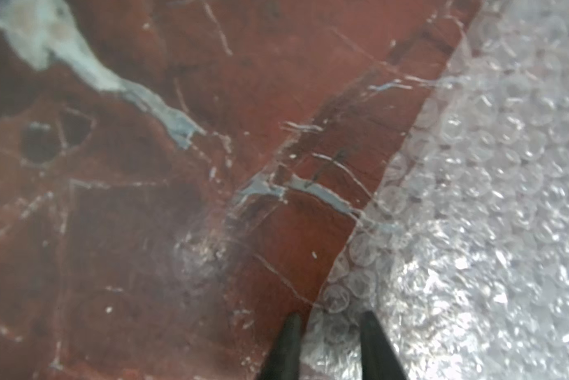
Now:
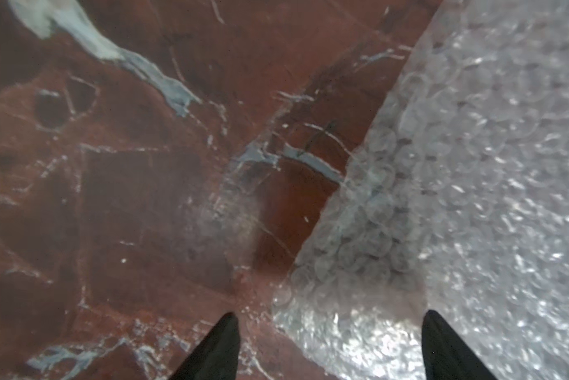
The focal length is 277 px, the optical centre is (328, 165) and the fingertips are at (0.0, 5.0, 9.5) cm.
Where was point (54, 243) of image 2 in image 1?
[28, 293]
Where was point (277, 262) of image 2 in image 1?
[282, 304]
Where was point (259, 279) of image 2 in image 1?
[262, 325]
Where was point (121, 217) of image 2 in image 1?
[109, 259]
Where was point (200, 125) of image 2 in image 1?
[202, 157]
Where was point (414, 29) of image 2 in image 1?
[421, 61]
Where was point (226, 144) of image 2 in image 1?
[229, 176]
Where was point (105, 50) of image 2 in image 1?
[105, 81]
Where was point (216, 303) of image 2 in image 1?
[213, 354]
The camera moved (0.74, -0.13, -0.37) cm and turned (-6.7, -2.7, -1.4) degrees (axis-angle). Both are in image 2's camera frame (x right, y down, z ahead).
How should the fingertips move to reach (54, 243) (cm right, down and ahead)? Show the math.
In image 1: (28, 293)
Lens distortion: small
Corrected for the turn = (28, 293) rotated by (6.7, 2.7, 1.4) degrees = (64, 244)
Shift in x = 64 − 54 = 10 px
Pixels from centre = 64 − 328 = -264 px
Depth = (focal length × move right − pixels from centre × move ahead) ÷ shift = (277 × 0.74 − (-264) × (-0.37)) ÷ 10 = (204.98 − 97.68) ÷ 10 = 107.3 ÷ 10 = 10.7 cm
Right of the camera ≈ -10.7 cm
Down from the camera ≈ 2.8 cm
Offset = (right, down, depth) − fingertips = (-10.7, 2.8, 10.7) − (0.0, 5.0, 9.5) = (-10.7, -2.2, 1.2) cm
Is that point where the fingertips would close? no
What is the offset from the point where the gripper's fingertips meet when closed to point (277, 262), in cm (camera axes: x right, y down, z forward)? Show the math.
In image 1: (282, 304)
Lens distortion: small
Corrected for the turn = (282, 304) rotated by (6.7, 2.7, 1.4) degrees = (294, 264)
Shift in x = 294 − 277 = 17 px
Pixels from centre = 294 − 328 = -34 px
Depth = (focal length × move right − pixels from centre × move ahead) ÷ shift = (277 × 0.74 − (-34) × (-0.37)) ÷ 17 = (204.98 − 12.58) ÷ 17 = 192.4 ÷ 17 = 11.3 cm
Right of the camera ≈ -2.1 cm
Down from the camera ≈ 3.7 cm
Offset = (right, down, depth) − fingertips = (-2.1, 3.7, 11.3) − (0.0, 5.0, 9.5) = (-2.1, -1.3, 1.8) cm
Is that point where the fingertips would close? no
